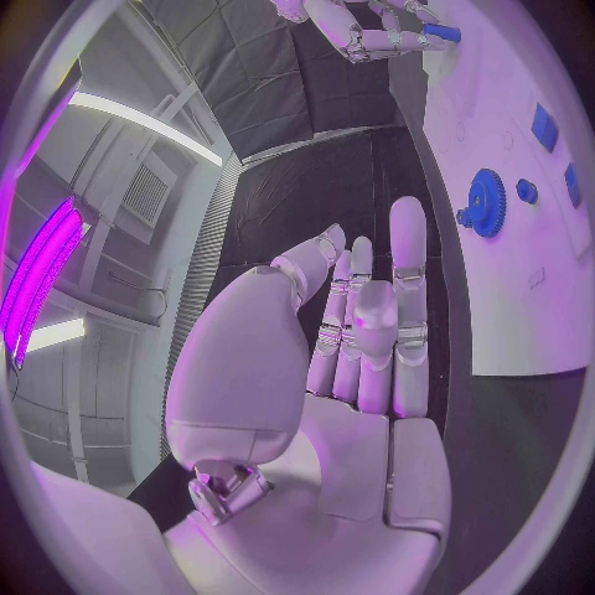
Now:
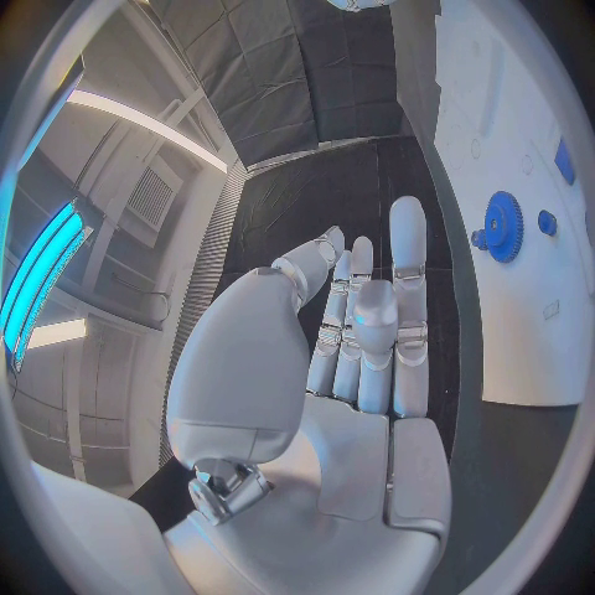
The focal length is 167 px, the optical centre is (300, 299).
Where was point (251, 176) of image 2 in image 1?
[245, 169]
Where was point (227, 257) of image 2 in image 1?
[223, 250]
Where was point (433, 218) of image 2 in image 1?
[427, 207]
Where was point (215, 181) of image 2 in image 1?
[209, 175]
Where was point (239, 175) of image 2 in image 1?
[234, 167]
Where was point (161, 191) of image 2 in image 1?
[156, 187]
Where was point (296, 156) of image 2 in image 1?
[291, 148]
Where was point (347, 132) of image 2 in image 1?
[341, 122]
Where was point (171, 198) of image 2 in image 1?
[166, 194]
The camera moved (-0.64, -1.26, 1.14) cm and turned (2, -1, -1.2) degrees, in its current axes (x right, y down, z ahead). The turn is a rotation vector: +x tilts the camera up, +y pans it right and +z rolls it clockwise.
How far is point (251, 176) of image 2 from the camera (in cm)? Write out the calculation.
Same point in image 1: (245, 169)
Lens distortion: too large to triangulate
Depth ≈ 120.9 cm
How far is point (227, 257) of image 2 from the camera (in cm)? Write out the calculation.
Same point in image 1: (223, 250)
Lens distortion: too large to triangulate
Depth ≈ 108.2 cm
